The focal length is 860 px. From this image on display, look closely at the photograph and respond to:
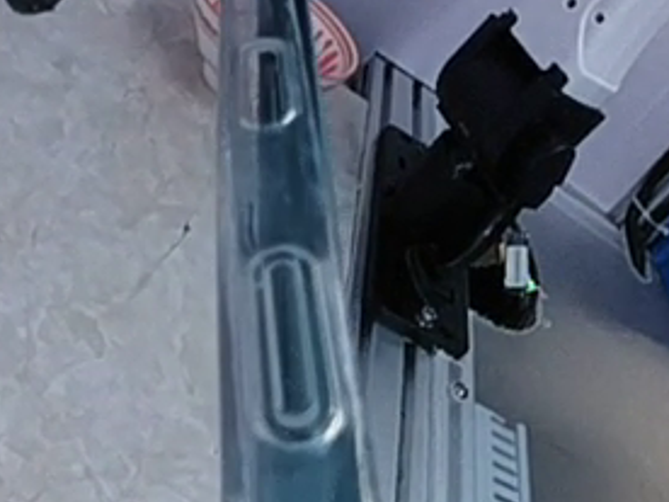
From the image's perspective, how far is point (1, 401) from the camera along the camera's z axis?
305mm

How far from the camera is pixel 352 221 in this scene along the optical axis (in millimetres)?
530

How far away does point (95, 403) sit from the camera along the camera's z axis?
0.33 meters

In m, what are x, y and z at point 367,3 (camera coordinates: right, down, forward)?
(0.028, -0.203, 0.688)

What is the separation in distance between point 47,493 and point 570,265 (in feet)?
1.58

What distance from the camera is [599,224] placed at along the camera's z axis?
0.76 metres

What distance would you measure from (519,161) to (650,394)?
24.5cm

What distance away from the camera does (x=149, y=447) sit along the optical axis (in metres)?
0.33

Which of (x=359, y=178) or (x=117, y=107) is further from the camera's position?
(x=359, y=178)

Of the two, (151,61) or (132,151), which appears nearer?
(132,151)

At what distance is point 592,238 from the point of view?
2.388 feet

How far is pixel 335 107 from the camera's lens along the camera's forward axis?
61.0 cm

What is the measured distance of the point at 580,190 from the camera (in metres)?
0.78

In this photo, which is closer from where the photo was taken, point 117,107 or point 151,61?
point 117,107

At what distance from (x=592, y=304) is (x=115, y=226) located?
0.39 meters

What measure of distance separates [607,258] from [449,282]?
26.4cm

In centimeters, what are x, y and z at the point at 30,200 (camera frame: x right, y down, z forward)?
(-14.1, -2.4, 38.2)
